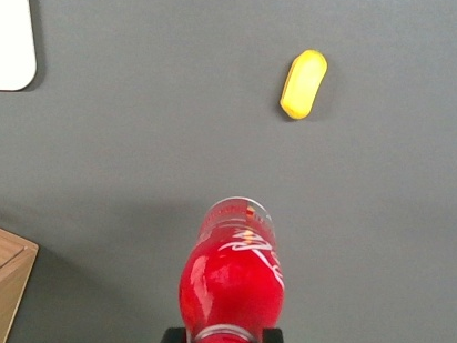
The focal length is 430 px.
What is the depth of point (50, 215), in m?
0.60
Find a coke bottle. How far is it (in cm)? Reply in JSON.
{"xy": [231, 289], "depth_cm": 18.3}
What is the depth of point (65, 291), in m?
0.64
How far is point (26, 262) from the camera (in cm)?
58.2
